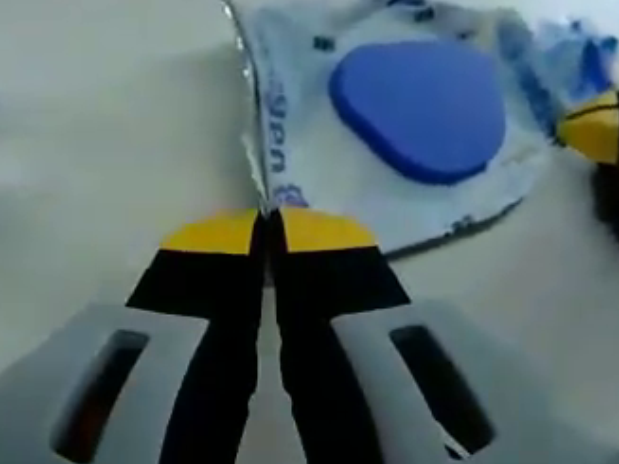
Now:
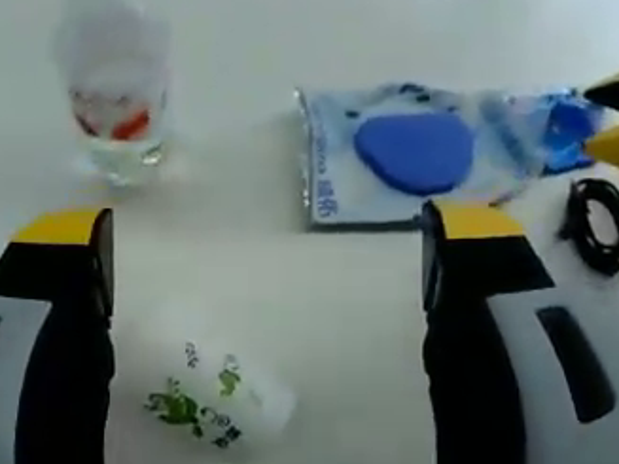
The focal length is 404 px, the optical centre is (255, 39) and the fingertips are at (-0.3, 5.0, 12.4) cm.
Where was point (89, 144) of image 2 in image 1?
out of view
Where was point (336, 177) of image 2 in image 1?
[302, 165]
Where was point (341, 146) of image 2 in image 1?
[309, 104]
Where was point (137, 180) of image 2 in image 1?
out of view
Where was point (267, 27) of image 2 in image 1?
out of view
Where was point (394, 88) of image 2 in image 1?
out of view
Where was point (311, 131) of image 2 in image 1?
[256, 81]
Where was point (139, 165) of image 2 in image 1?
out of view
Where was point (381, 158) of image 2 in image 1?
[377, 121]
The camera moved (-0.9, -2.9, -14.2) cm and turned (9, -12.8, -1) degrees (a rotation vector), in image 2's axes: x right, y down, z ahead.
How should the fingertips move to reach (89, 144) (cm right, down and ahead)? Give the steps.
In image 1: out of view, so can't triangulate
Depth by eye ≈ 20.9 cm
Right of the camera ≈ -9.4 cm
Down from the camera ≈ 6.0 cm
Offset = (right, down, depth) - fingertips = (-9.4, 6.0, 20.9) - (-0.3, 5.0, 12.4) = (-9.1, 1.0, 8.5) cm
Between the fingers? no
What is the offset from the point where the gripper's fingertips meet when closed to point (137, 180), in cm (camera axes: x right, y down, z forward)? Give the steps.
In image 1: out of view, so can't triangulate
Depth by eye ≈ 24.2 cm
Right of the camera ≈ -7.7 cm
Down from the camera ≈ 9.2 cm
Offset = (right, down, depth) - fingertips = (-7.7, 9.2, 24.2) - (-0.3, 5.0, 12.4) = (-7.4, 4.2, 11.8) cm
Between the fingers? no
